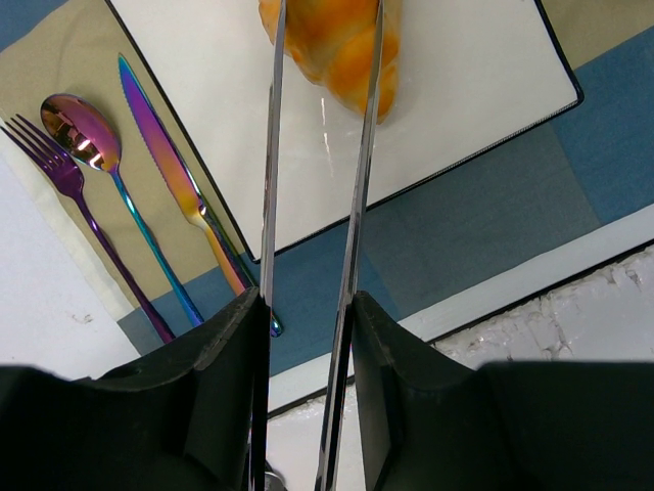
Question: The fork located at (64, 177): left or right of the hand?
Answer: Left

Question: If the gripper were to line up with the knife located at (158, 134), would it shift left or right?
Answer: Left

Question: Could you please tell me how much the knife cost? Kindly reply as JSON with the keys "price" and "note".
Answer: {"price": null, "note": "Sorry, the price of the knife can't be told from the photo."}

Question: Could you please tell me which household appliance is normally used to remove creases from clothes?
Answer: An iron

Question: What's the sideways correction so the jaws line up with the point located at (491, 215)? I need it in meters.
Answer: Right 0.113 m

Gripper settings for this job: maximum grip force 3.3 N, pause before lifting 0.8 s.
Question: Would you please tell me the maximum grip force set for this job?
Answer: 3.3 N

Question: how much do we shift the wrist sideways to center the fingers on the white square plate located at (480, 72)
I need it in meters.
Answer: Right 0.095 m

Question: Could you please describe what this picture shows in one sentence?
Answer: A gripper with two thin metal fingers reaches over a table setting, where a golden-brown bread-like item sits on a white dark-rimmed plate beside shiny rainbow-coloured cutlery on a blue and tan cloth.

